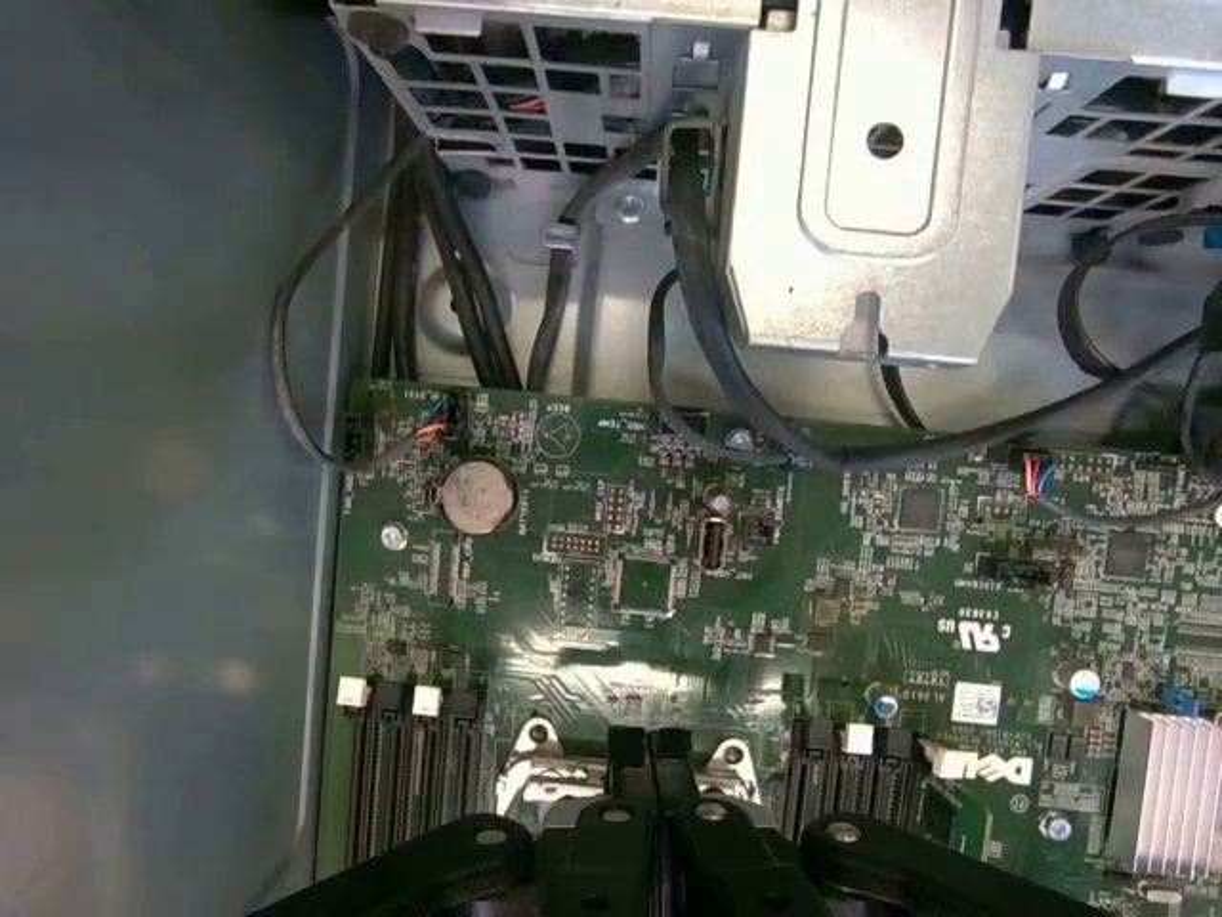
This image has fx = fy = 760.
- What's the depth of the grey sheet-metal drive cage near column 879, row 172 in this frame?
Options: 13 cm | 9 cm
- 13 cm
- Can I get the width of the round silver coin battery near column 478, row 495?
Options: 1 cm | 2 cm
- 2 cm
